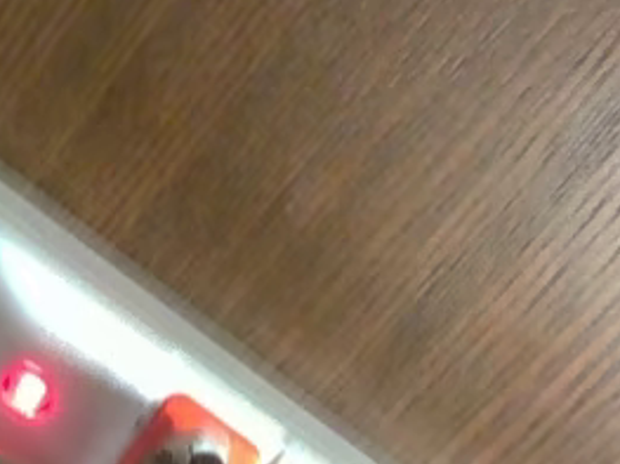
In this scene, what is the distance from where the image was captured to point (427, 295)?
124 millimetres

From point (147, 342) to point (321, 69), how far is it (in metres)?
0.047

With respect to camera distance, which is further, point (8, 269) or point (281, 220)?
point (281, 220)

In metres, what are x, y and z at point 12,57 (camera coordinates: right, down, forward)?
(-0.043, -0.026, 0.106)

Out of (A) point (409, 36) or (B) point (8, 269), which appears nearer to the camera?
(B) point (8, 269)

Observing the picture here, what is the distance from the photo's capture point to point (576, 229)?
0.124 m

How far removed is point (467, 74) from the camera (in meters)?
0.115

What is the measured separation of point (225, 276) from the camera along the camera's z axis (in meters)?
0.119

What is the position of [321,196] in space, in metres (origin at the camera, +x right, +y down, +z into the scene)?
(0.001, -0.005, 0.118)

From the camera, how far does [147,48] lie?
4.26 inches

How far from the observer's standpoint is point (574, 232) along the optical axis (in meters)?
0.124

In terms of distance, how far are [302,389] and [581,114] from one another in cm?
5.9

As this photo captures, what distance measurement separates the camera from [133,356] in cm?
9.6

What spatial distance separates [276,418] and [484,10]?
64 millimetres

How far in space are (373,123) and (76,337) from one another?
0.174 feet

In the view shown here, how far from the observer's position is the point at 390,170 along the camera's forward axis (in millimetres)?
118

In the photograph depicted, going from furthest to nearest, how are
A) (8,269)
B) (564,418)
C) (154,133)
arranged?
(564,418) → (154,133) → (8,269)

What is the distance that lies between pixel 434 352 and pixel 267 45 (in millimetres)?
55

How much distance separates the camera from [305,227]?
0.389 feet

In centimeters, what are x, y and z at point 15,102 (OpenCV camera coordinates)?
(-4.4, -1.9, 10.8)

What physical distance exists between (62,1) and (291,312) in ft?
0.192

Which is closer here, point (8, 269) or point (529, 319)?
point (8, 269)

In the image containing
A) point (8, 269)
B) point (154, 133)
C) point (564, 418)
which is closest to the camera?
point (8, 269)
